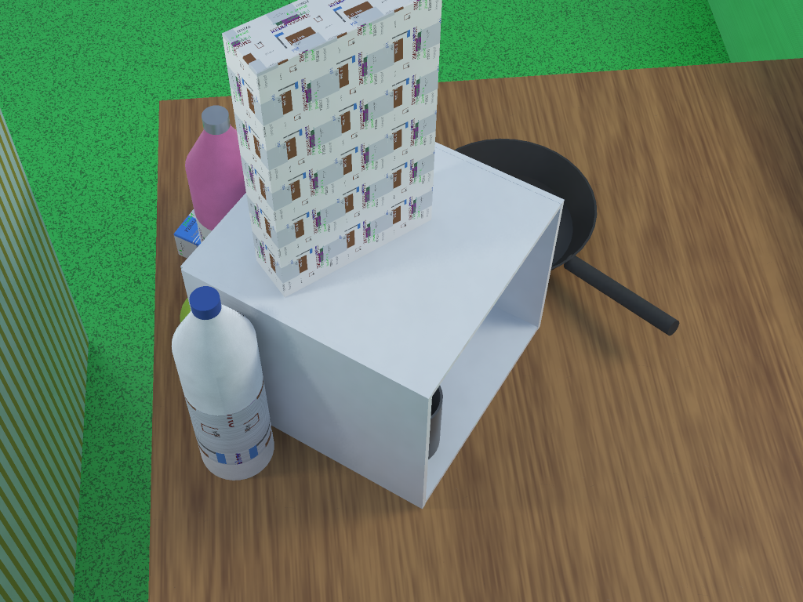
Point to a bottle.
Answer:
(223, 386)

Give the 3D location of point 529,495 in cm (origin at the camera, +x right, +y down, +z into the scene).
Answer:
(15.1, 22.9, 137.6)

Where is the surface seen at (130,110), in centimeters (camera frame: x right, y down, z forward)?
(-60.1, -42.3, 259.8)

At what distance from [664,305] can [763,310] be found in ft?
0.42

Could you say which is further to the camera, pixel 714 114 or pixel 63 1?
pixel 63 1

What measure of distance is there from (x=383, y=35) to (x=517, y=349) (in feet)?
1.87

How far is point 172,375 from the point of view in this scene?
1.47 meters

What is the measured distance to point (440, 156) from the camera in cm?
134.2

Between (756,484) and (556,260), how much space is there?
1.282 ft

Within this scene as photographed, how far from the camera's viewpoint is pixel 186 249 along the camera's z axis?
1.55m

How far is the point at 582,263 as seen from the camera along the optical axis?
1513 millimetres

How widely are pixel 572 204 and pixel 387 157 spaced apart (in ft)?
1.72

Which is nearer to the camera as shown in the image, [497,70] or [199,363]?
[199,363]

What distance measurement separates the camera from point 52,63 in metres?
2.68

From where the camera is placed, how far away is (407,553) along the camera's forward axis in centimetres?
133.3

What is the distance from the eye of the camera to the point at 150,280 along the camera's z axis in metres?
2.33

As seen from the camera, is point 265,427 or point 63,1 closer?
point 265,427

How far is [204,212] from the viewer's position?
1378 mm
